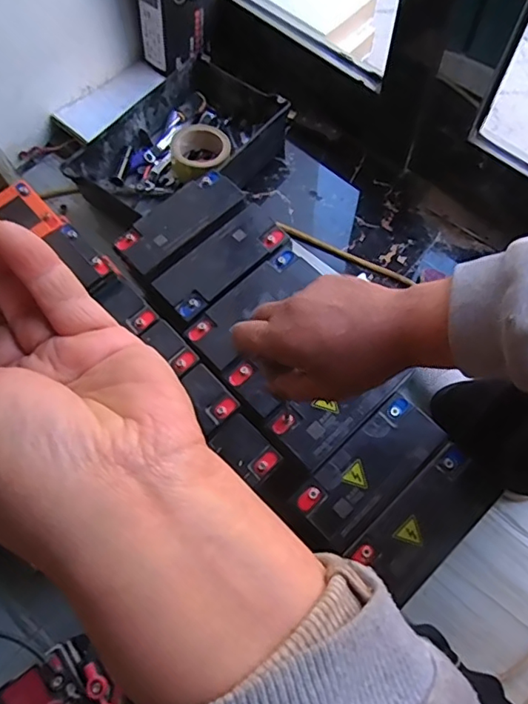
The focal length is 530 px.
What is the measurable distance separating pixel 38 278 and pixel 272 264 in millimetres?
485

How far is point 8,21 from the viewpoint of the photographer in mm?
800

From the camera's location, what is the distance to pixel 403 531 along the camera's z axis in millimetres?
533

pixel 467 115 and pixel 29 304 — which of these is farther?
pixel 467 115

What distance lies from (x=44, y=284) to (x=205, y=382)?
0.42 metres

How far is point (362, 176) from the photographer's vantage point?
929mm

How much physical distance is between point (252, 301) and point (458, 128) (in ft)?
2.05

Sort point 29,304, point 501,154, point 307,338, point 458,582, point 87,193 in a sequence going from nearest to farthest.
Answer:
point 29,304 < point 307,338 < point 458,582 < point 501,154 < point 87,193

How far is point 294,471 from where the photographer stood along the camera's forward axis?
562 millimetres

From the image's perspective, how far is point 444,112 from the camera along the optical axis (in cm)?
98.0

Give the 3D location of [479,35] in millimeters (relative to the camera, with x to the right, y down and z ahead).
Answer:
(429, -630, 1026)

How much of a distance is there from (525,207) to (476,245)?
11.2 cm

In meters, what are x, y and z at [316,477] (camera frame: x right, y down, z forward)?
(0.056, 0.133, 0.558)

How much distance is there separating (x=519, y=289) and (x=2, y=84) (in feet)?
2.89

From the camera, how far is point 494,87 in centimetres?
68.0

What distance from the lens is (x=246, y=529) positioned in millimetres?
160

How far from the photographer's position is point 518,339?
10.70 inches

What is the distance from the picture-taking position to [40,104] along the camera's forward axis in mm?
889

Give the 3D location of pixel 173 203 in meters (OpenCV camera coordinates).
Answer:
(-0.119, -0.196, 0.689)

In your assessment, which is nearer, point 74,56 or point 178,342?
point 178,342

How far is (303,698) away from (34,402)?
109mm

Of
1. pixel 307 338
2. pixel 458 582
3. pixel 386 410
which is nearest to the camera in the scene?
pixel 307 338

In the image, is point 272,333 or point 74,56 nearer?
point 272,333
